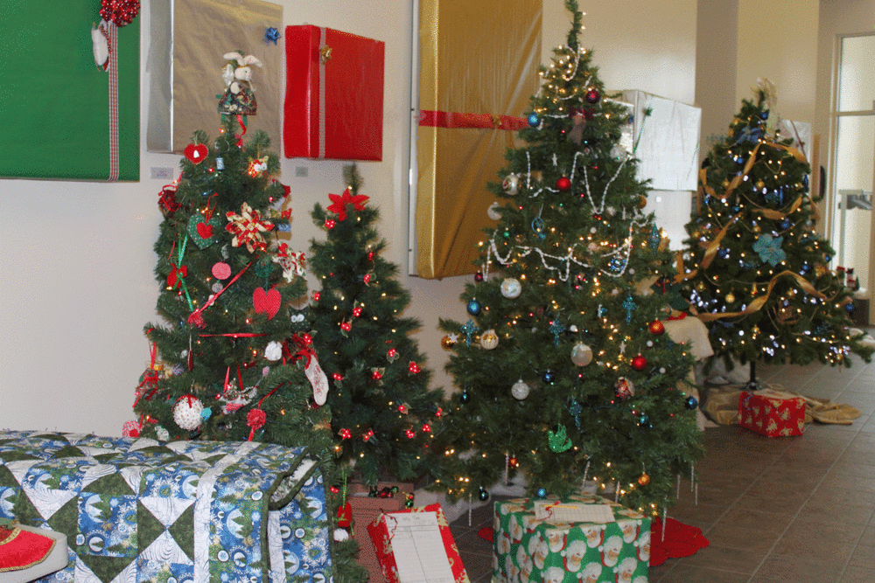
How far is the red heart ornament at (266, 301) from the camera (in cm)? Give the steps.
Edges: (271, 287), (271, 319)
Actual size ≈ 9.1 cm
Apparent size = 319 − 287 = 32 px
Focal length ≈ 840 px
Distance = focal length × actual size / apparent size = 840 × 9.1 / 32 = 238.9 cm
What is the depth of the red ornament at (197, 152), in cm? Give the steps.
Edges: (183, 153), (207, 153)
Actual size ≈ 6.8 cm
Apparent size = 207 − 183 = 24 px
Distance = focal length × actual size / apparent size = 840 × 6.8 / 24 = 238.0 cm
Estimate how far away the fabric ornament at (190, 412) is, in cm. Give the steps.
Edges: (189, 394), (189, 431)
Actual size ≈ 10.0 cm
Apparent size = 431 − 394 = 37 px
Distance = focal length × actual size / apparent size = 840 × 10.0 / 37 = 227.0 cm
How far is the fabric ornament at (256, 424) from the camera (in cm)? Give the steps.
Edges: (251, 408), (251, 440)
Actual size ≈ 9.2 cm
Apparent size = 440 − 408 = 32 px
Distance = focal length × actual size / apparent size = 840 × 9.2 / 32 = 241.5 cm
